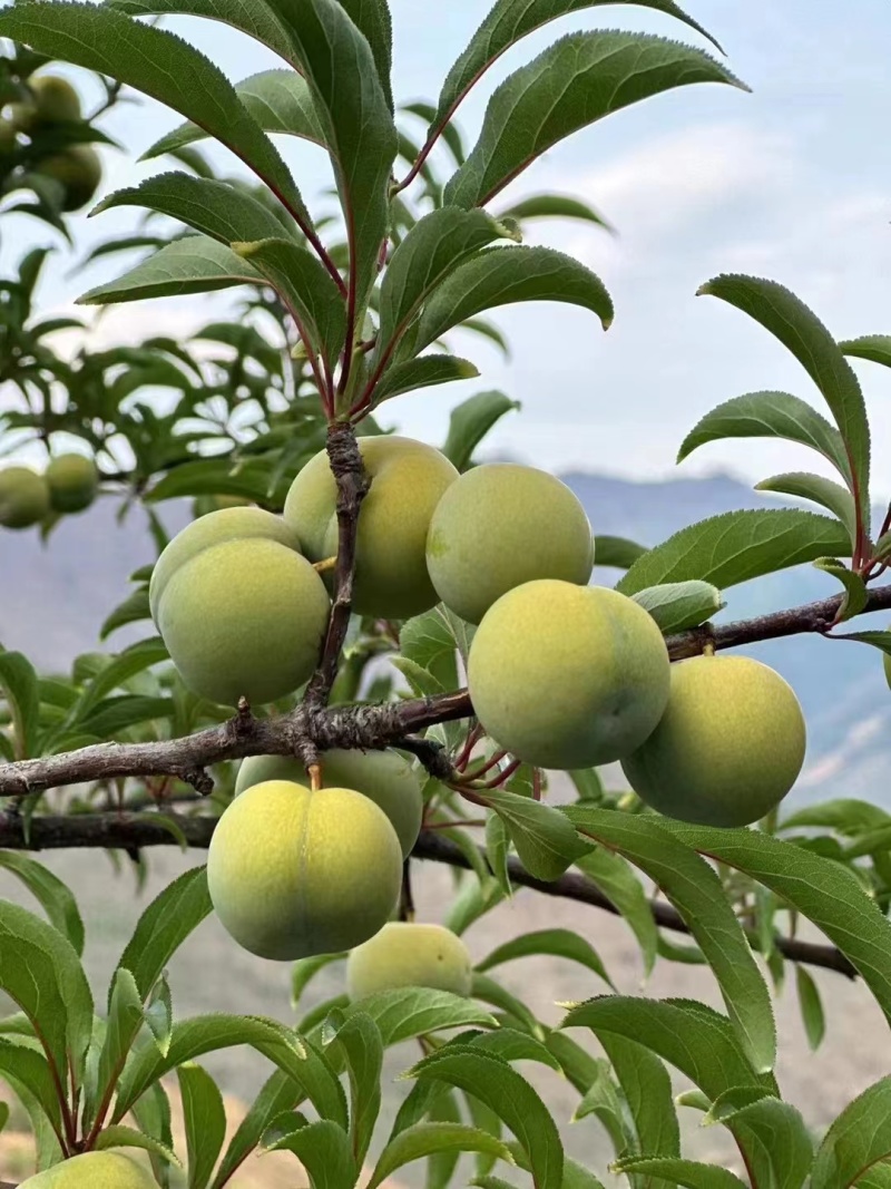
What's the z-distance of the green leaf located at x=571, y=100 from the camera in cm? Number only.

38.6

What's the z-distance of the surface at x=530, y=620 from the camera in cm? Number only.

36.5

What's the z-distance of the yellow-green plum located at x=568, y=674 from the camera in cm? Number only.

36.0

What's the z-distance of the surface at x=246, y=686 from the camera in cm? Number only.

39.5

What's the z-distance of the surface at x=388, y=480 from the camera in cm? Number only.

40.4

